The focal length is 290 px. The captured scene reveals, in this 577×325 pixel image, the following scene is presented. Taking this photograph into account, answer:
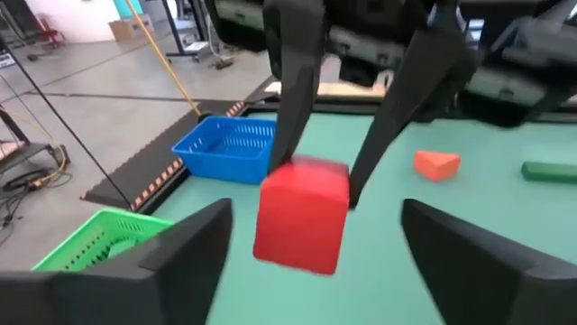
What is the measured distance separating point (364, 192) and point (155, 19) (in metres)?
6.169

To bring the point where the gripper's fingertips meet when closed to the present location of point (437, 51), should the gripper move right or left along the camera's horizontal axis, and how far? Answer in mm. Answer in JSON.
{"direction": "right", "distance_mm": 57}

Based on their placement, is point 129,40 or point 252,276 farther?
point 129,40

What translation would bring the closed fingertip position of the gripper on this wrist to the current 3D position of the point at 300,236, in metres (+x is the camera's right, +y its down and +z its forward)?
(-0.006, 0.010, 0.007)

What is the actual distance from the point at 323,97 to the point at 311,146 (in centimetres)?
17.6

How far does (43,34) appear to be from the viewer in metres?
5.125

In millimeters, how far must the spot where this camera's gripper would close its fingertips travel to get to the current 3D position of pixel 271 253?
27

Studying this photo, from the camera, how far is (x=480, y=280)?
69 millimetres

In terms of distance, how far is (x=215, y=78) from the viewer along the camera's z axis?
3.601m

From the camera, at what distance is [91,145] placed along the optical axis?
257.8 cm

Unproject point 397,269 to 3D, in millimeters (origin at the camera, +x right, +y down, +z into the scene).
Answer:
(113, 111, 309)

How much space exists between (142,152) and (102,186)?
43.5cm

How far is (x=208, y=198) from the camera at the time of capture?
44.2 centimetres

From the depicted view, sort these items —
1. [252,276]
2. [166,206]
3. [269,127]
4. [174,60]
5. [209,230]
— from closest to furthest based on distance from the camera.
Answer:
1. [209,230]
2. [252,276]
3. [166,206]
4. [269,127]
5. [174,60]

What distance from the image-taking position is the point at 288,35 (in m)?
0.145

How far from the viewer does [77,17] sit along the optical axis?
5.020 meters

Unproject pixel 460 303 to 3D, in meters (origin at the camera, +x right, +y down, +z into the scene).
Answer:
(0.045, 0.036, 0.076)

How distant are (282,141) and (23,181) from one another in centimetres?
288.9

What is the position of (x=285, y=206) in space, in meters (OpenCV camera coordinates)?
(-0.002, 0.016, 0.117)

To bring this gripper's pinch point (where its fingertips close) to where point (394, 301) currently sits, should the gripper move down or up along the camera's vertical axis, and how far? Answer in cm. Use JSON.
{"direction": "down", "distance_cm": 11.4}

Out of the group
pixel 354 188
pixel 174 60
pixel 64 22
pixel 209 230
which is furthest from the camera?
pixel 64 22

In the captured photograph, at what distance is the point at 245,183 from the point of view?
1.502 ft

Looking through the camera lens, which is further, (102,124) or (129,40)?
(129,40)

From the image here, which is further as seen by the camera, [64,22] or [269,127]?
[64,22]

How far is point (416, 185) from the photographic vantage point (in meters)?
0.404

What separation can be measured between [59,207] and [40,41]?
5.047 m

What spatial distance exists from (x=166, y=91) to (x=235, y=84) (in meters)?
0.839
